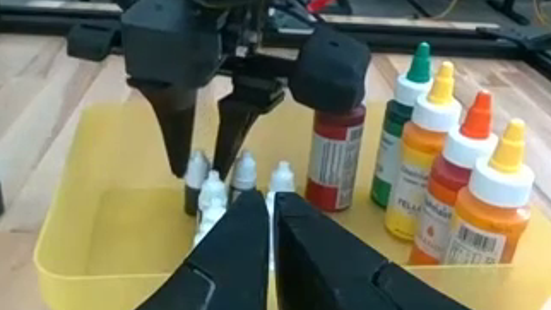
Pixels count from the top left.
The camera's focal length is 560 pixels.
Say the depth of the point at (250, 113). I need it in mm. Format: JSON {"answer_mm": 340}
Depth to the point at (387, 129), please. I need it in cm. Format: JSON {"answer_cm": 39.6}
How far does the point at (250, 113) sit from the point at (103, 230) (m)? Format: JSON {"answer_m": 0.127}
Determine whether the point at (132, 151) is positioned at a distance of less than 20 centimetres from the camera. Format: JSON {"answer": false}
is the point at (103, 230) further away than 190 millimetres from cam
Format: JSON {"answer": true}
